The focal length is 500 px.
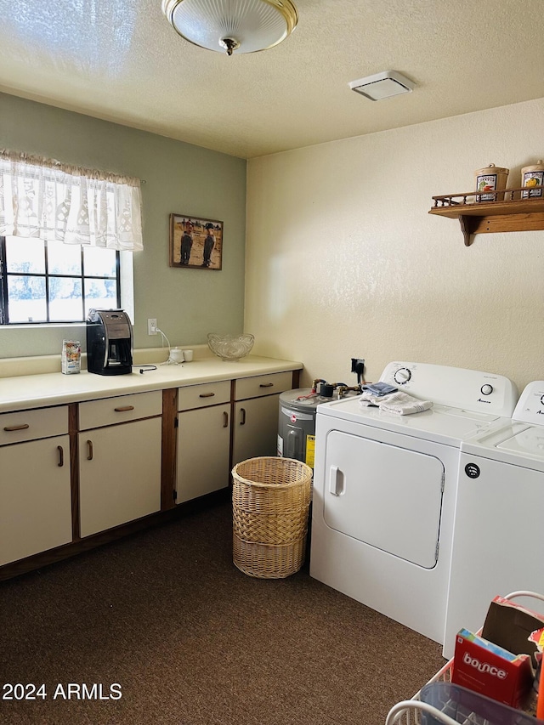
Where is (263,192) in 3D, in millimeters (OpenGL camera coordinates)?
(-60, 1268, -3744)

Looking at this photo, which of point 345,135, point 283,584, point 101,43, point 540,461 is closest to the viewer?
point 540,461

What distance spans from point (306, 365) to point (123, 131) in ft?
6.26

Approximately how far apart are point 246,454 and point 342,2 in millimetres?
2468

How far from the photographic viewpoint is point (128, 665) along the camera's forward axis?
6.07ft

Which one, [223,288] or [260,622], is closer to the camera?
[260,622]

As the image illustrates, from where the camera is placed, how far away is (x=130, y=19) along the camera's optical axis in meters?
1.82

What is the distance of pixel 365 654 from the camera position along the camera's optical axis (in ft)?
6.40

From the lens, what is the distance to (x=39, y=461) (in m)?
2.30

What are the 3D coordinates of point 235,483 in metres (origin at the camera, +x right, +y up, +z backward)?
(-0.18, -0.60, -2.48)

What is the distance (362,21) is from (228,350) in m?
2.21

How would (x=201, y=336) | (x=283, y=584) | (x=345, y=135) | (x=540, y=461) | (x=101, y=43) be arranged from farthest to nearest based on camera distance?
(x=201, y=336) → (x=345, y=135) → (x=283, y=584) → (x=101, y=43) → (x=540, y=461)

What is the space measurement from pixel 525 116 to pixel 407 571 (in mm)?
2216

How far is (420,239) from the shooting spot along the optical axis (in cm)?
290

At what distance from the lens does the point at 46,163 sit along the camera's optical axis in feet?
8.91

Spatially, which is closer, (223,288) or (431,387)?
(431,387)

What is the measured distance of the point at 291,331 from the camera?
3.65 meters

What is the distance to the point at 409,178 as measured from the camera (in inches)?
115

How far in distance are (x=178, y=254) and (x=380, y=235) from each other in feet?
4.47

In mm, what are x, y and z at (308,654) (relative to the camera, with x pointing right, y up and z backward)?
(143, -1127, -1941)

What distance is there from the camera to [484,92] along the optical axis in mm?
2367

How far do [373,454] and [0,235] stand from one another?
2.17 m

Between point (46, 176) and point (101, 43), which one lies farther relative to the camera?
point (46, 176)
